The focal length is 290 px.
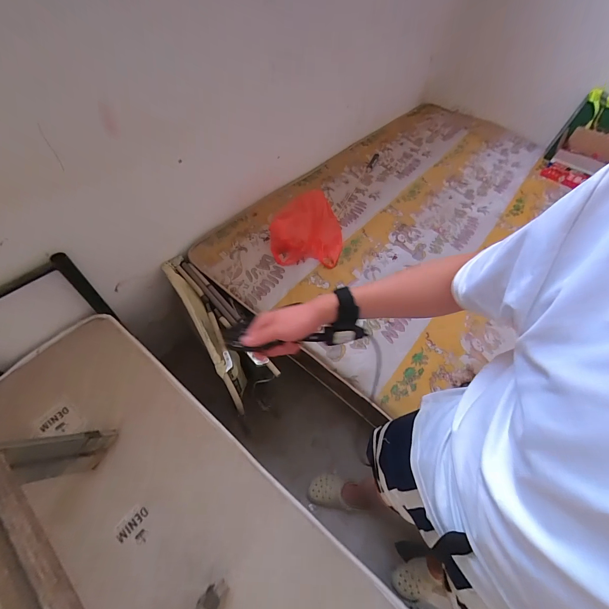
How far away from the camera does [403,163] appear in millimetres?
1608

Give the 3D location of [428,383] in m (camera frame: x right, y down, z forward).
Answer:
(0.366, 0.234, 0.873)

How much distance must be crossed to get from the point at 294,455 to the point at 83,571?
718mm

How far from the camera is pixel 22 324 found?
0.819 m

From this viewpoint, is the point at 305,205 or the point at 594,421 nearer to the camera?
the point at 594,421

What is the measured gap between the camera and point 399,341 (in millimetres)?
956

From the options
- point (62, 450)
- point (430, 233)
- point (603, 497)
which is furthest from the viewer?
point (430, 233)

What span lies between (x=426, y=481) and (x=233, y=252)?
0.915m

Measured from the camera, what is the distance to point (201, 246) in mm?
1119

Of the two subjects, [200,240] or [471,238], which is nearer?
[200,240]

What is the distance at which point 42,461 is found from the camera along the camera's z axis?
0.600 meters

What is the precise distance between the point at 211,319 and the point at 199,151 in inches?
29.55

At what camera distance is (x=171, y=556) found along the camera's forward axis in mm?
667

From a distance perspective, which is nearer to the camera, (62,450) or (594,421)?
(594,421)

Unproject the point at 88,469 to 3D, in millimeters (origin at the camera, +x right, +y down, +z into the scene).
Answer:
(-519, 397, 709)

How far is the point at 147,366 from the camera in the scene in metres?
0.870

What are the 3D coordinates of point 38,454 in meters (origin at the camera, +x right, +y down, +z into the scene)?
(-0.533, 0.302, 0.591)

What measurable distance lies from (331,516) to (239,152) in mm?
1483

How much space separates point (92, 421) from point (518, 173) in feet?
7.121

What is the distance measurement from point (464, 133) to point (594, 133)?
0.612 m

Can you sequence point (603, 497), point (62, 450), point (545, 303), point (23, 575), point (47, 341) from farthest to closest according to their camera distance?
point (47, 341) > point (62, 450) > point (23, 575) > point (545, 303) > point (603, 497)

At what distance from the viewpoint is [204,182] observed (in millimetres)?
1471

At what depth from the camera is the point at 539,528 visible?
0.774 feet
